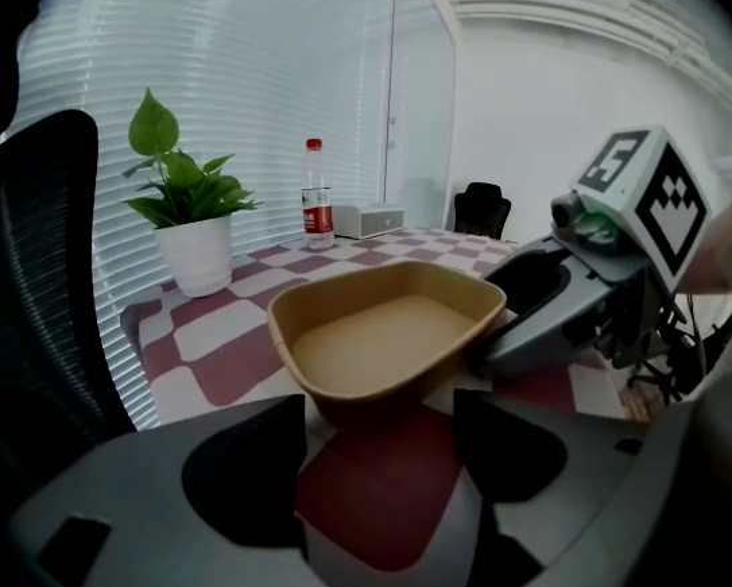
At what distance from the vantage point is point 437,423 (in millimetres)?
97

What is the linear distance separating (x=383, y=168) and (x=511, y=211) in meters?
1.484

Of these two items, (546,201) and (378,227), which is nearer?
(378,227)

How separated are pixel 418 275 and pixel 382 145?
30.86 inches

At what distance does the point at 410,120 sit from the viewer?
0.825 metres

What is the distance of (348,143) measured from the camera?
23.84 inches

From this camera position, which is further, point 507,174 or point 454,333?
point 507,174

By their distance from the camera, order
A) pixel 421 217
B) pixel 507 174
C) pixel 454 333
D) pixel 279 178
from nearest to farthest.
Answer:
pixel 454 333, pixel 279 178, pixel 421 217, pixel 507 174

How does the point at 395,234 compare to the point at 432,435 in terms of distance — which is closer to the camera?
the point at 432,435

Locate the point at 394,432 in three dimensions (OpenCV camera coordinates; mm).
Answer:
(14, 74, 94)

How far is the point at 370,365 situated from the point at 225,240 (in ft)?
0.808

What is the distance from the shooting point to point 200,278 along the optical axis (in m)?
0.224

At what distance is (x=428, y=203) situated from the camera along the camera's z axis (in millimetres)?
1289

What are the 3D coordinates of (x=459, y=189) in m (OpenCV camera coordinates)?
(0.869, -1.003, 1.702)

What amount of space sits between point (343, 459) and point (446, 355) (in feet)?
0.237

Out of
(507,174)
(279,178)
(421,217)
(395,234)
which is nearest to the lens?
(279,178)

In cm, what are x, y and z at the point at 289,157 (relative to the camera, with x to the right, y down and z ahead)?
(-20.4, -35.4, 46.4)

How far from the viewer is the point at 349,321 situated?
0.179m

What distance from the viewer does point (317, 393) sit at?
0.071 metres

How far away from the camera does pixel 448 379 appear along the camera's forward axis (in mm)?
122

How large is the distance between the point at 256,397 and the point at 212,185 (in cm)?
26.9

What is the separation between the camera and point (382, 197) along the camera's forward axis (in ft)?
2.733

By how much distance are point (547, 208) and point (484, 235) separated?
2.150 ft
